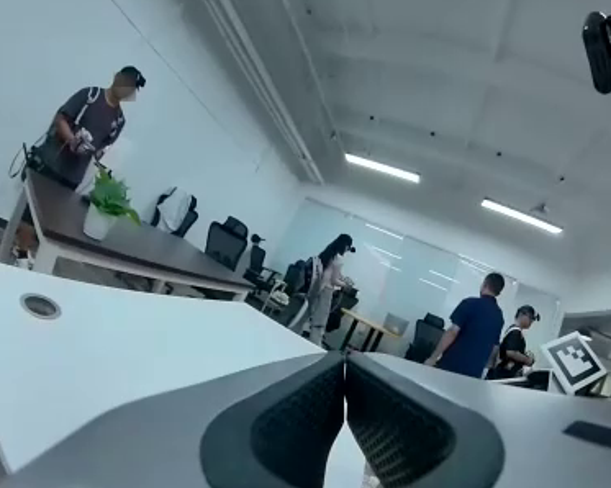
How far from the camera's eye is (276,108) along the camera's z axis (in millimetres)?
3183

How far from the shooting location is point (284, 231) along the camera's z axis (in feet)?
16.70

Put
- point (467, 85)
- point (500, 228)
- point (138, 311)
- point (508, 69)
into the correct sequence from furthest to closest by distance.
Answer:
1. point (500, 228)
2. point (467, 85)
3. point (508, 69)
4. point (138, 311)

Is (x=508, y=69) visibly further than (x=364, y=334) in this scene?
No

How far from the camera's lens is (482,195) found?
3781mm

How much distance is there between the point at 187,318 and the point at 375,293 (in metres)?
3.85

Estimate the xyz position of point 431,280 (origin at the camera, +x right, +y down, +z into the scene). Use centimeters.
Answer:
(209.9, 64.7, 380.6)

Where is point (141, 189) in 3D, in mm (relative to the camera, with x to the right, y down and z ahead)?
(-1879, -595, 2581)

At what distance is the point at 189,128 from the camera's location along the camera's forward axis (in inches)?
108.63

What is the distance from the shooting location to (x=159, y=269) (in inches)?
38.15

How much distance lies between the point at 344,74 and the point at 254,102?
1431 mm

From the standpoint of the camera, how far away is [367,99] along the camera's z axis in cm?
346.7

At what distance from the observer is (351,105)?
149.50 inches

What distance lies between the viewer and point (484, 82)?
7.027 feet

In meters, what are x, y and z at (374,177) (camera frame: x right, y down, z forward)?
(1.346, -1.316, 4.640)

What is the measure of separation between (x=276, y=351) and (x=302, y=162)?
13.796ft

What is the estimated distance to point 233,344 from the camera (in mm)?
610

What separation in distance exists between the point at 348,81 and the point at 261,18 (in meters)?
1.55

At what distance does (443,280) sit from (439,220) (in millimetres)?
1091

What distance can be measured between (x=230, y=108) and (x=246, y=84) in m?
0.45

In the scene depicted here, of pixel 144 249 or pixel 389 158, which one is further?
pixel 389 158

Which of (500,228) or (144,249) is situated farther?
(500,228)

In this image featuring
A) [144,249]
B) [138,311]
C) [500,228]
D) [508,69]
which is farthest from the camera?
[500,228]
